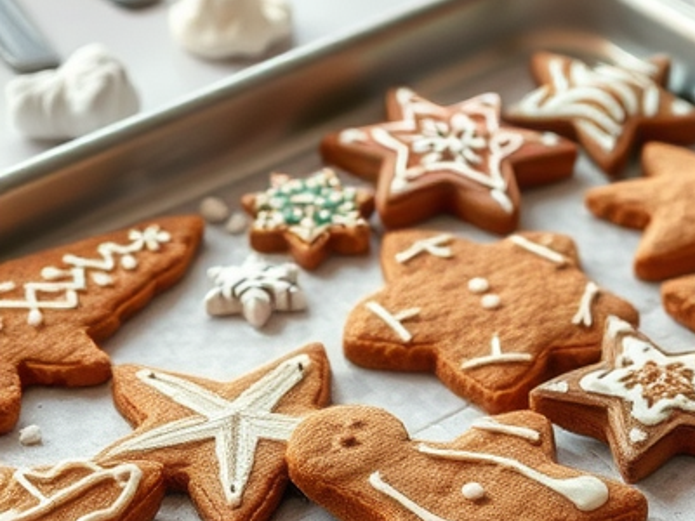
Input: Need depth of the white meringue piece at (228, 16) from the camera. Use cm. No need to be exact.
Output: 97 centimeters
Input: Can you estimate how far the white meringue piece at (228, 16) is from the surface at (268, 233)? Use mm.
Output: 99 millimeters
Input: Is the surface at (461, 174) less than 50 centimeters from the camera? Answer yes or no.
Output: No
